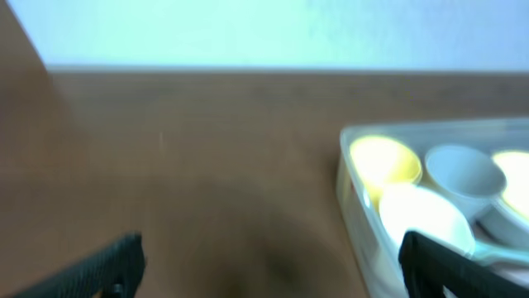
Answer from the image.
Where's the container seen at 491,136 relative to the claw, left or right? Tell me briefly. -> Right, as far as I can tell.
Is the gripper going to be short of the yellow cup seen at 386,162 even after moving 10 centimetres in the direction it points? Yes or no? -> Yes
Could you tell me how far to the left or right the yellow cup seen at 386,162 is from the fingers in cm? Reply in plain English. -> 14.2 centimetres right to line up with the yellow cup seen at 386,162.
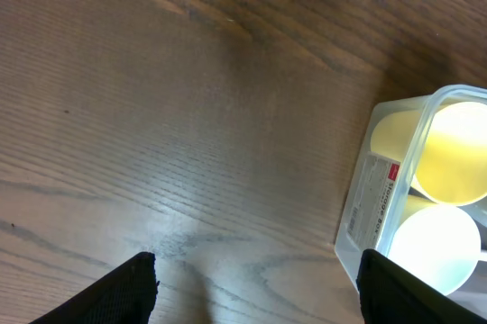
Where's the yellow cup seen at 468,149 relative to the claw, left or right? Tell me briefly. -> Right, as far as I can tell.
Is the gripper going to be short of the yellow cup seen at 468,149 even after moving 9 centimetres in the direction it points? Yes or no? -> Yes
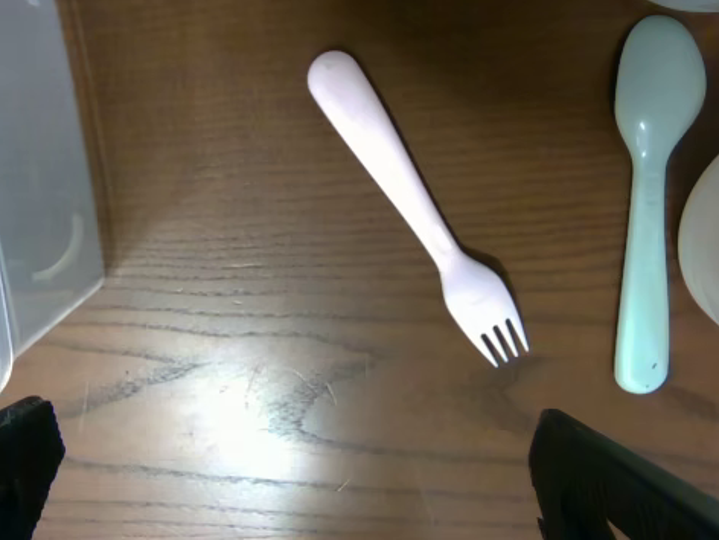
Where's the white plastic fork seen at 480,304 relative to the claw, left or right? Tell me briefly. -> Right, as far as I can tell.
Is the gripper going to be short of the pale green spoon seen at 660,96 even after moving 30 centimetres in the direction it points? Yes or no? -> No
